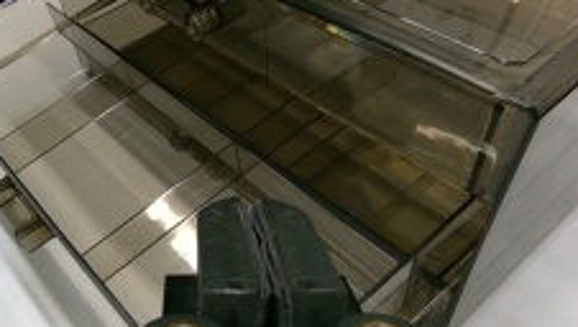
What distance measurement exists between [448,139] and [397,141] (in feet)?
0.051

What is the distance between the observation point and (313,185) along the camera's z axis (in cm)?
18.8

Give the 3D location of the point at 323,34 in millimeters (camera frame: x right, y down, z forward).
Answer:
(8, -34, 153)

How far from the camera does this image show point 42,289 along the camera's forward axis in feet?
0.695

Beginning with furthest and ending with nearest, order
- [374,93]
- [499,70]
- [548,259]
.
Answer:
[548,259]
[374,93]
[499,70]

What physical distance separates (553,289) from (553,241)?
2.3 centimetres

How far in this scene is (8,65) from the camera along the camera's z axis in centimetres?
27.3

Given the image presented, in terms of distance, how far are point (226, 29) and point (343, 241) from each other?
81 millimetres

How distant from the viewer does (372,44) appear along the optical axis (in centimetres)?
14.1

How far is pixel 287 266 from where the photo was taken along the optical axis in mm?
83

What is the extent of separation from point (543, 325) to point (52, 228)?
6.61 inches

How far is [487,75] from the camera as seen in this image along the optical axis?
12.8cm

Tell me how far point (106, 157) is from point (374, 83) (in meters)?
0.163

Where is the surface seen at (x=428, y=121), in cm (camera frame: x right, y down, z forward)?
(3.3, -1.0, 14.3)

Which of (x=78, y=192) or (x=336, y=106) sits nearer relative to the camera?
(x=336, y=106)

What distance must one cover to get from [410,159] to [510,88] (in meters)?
0.036

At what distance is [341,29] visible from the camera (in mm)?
146

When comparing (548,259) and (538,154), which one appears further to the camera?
(548,259)

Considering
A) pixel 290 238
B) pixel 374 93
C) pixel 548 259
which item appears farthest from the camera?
pixel 548 259

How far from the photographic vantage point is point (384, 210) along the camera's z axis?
176mm

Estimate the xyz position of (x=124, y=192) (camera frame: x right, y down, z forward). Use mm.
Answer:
(-76, 13, 249)

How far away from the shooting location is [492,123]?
0.130 meters

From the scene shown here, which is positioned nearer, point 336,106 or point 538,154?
point 538,154
